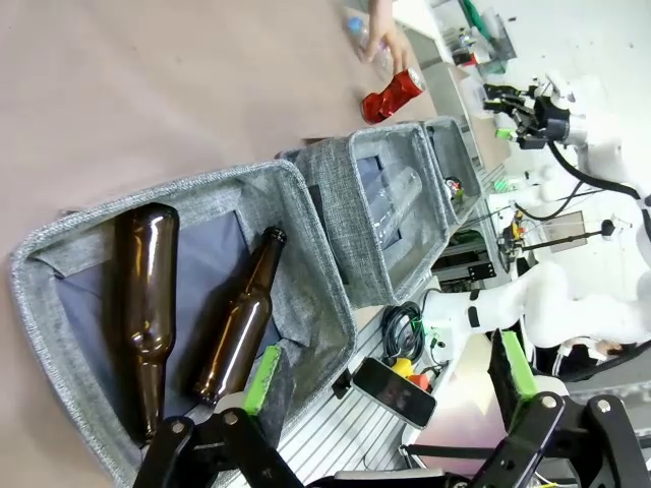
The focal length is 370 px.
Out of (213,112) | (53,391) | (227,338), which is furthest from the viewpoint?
(213,112)

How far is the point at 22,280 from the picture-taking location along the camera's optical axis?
16.0cm

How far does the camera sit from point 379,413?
772 millimetres

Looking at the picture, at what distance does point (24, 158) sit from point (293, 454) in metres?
0.58

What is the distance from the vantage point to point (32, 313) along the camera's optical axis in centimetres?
16.0

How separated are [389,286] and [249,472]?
357 mm

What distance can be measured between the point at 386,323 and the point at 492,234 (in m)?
1.31

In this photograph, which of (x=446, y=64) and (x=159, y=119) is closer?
(x=159, y=119)

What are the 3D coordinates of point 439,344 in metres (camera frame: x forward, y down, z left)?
(0.958, 0.260, -0.314)

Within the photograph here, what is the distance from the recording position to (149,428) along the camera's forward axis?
0.830 ft

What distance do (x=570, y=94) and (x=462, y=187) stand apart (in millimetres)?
393

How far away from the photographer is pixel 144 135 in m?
0.32

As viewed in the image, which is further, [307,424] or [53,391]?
[307,424]

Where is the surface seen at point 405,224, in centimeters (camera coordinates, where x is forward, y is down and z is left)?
(65.7, -4.6, -14.5)

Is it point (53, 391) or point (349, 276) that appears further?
point (349, 276)

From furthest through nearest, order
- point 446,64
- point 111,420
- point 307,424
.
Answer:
point 446,64 → point 307,424 → point 111,420

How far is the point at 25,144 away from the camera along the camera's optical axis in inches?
8.97

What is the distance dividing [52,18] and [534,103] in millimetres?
806

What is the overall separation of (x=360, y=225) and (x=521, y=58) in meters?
3.32

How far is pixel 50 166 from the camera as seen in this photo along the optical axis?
246 millimetres

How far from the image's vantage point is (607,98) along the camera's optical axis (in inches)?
92.26

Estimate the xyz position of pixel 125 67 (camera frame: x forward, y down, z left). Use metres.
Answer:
(0.309, -0.187, 0.206)

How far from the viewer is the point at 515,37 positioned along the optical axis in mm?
2643
